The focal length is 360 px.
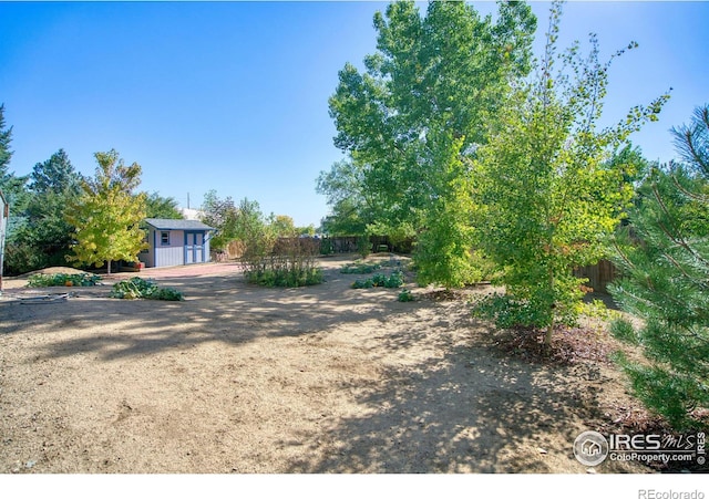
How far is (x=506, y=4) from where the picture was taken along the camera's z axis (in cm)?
1230

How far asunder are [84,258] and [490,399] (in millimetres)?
18061

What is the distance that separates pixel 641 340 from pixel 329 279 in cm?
1126

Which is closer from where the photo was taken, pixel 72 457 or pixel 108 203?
pixel 72 457

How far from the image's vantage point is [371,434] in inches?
107

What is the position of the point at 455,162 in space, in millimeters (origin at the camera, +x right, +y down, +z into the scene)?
(2198, -1898, 7766)

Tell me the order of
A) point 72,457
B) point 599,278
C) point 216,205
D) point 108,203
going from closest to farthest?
point 72,457 < point 599,278 < point 108,203 < point 216,205

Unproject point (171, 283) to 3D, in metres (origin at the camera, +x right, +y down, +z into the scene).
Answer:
(-6.25, 1.17, 12.22)

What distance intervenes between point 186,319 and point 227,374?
97.7 inches

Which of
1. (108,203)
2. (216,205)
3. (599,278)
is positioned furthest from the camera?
(216,205)

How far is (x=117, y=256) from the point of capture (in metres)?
16.1

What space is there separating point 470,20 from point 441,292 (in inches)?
379

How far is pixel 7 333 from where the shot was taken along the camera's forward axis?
4445 mm

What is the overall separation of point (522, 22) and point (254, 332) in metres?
13.7

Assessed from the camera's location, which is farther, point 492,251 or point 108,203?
point 108,203

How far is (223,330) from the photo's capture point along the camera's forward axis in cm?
523

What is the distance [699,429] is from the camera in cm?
233

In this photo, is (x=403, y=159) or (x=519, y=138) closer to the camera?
(x=519, y=138)

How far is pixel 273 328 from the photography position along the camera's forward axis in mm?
5676

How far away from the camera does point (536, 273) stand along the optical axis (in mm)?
4285

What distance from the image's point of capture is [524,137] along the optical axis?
4414 millimetres

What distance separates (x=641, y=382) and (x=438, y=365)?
86.2 inches

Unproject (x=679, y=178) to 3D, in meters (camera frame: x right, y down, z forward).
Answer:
(1.94, -0.42, 2.13)
